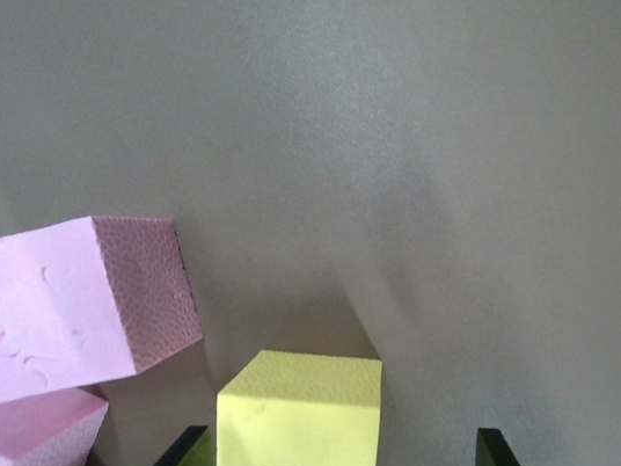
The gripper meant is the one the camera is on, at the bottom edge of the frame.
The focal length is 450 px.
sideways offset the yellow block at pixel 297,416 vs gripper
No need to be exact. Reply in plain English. To line the gripper up with the yellow block at pixel 297,416, it needs to move 17 mm left.
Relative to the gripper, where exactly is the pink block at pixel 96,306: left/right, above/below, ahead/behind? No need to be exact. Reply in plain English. Seen from the gripper's frame, the fingertips reach the pink block at pixel 96,306 by moving 90 mm left, 54 mm up and 2 mm forward.
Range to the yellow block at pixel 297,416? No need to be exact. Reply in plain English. The distance between the camera and the yellow block at pixel 297,416 comes out to 163 mm.
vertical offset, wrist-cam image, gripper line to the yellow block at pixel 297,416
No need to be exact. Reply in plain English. The vertical component of the yellow block at pixel 297,416's offset from the gripper axis, in the wrist image, is 14 mm up.
